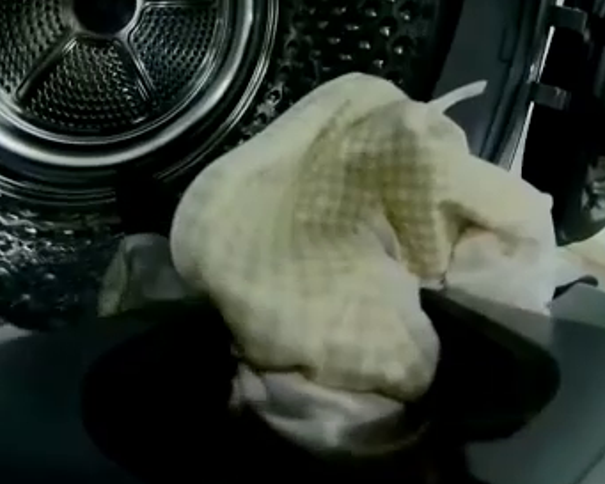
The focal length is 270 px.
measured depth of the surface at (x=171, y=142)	41.8 centimetres
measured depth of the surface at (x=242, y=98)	44.2 centimetres
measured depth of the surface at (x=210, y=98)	41.8 centimetres
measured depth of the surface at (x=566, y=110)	15.8 centimetres
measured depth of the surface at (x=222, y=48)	38.4 centimetres
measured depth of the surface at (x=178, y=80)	37.6 centimetres
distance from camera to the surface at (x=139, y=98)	35.3 centimetres
